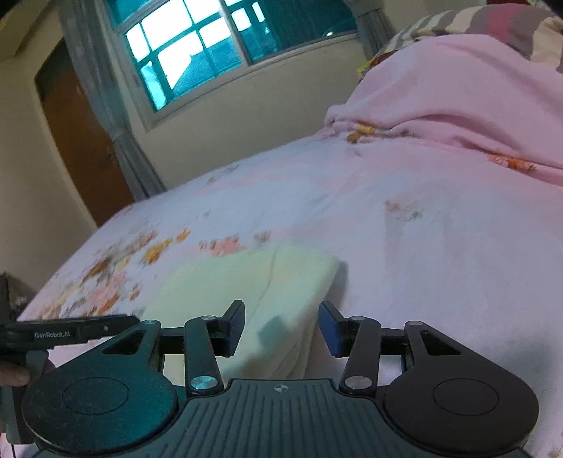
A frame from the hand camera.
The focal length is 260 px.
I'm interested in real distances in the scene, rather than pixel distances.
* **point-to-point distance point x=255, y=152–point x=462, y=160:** 1.5 m
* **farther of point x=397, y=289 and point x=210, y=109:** point x=210, y=109
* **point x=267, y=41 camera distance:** 1.3 m
